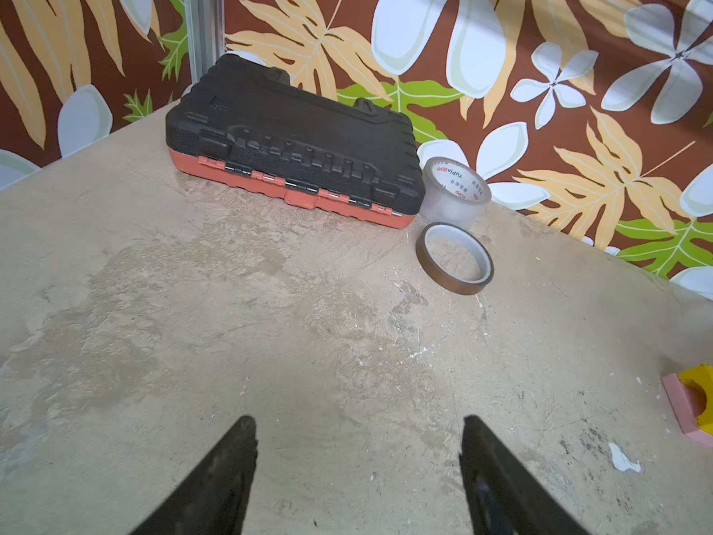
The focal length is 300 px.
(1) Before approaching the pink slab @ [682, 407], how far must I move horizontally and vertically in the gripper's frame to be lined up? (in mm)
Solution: 338 to the right, 175 down
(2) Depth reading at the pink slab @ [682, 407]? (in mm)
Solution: 310
